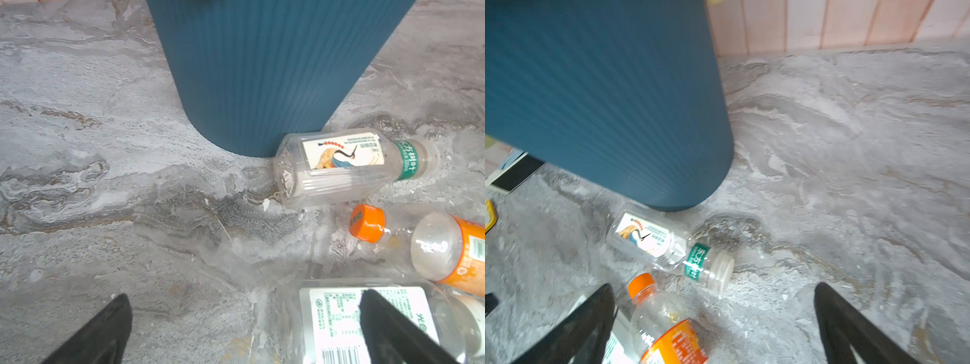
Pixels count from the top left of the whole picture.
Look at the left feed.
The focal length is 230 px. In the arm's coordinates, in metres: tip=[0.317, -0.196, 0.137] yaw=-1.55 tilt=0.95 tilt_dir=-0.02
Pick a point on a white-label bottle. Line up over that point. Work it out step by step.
White-label bottle: pixel (338, 325)
Going straight down, the gripper lands at: (234, 304)
Offset right in the image ~ 0.074 m
Offset up in the image ~ -0.014 m
Image right, in the arm's axes = (cos(yaw), sin(yaw)) = (cos(-1.55), sin(-1.55)) = (0.021, -1.000)
Image up, in the arm's axes = (-sin(yaw), cos(yaw)) = (1.000, 0.021)
Move = offset right * image right + offset up * image up = 0.074 * (0.021, -1.000) + (-0.014) * (1.000, 0.021) = (-0.012, -0.074) m
Target = tip + move = (0.317, -0.196) + (-0.012, -0.074) = (0.305, -0.270) m
Distance to move = sqrt((-0.012)**2 + (-0.074)**2) = 0.075 m
Lined up to begin with (within 0.02 m)? 0.075 >= 0.02, so no
